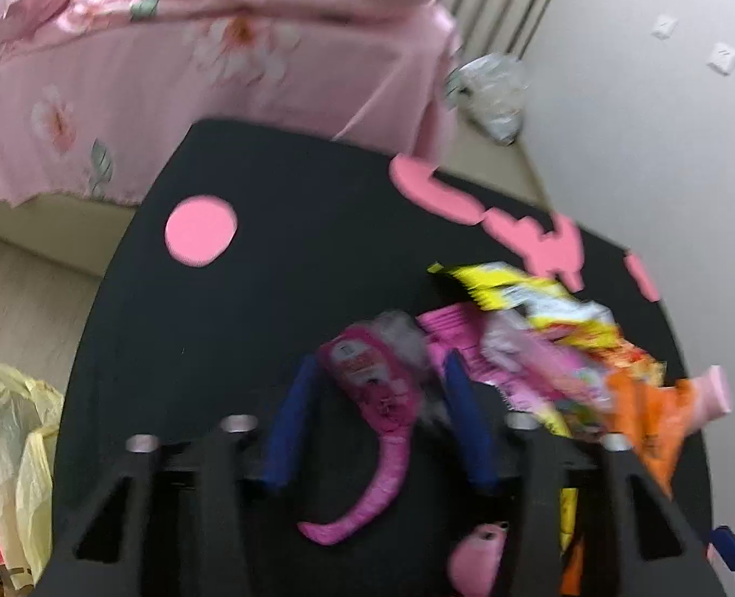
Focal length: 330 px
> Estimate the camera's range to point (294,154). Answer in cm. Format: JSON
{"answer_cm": 20.7}
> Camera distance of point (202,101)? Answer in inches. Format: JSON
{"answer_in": 10.0}
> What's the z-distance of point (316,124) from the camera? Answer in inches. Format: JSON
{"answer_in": 10.9}
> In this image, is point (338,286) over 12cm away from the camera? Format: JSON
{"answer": true}
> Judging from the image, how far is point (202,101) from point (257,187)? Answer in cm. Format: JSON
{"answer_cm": 17.6}
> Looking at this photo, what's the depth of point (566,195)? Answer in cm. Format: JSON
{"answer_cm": 105.4}
